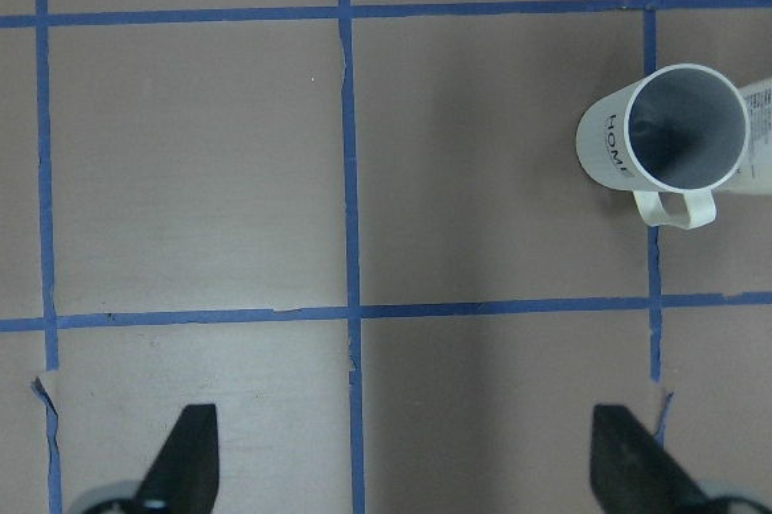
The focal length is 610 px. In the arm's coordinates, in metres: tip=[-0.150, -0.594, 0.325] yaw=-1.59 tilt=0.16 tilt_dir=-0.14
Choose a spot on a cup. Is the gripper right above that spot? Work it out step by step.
Cup: pixel (662, 132)
Going straight down, the gripper lands at: (365, 290)
Error right in the image ≈ 0.235 m
Error up in the image ≈ 0.119 m
Image right, in the arm's axes = (cos(yaw), sin(yaw)) = (cos(-1.59), sin(-1.59)) = (-0.019, -1.000)
Image up, in the arm's axes = (-sin(yaw), cos(yaw)) = (1.000, -0.019)
Move = error right × image right + error up × image up = 0.235 × (-0.019, -1.000) + 0.119 × (1.000, -0.019) = (0.115, -0.237) m
New position = tip + move = (-0.150, -0.594) + (0.115, -0.237) = (-0.035, -0.831) m
Length of the move = √(0.115² + (-0.237)²) = 0.263 m
Lined up (within 0.02 m)? 0.263 ≥ 0.02, so no
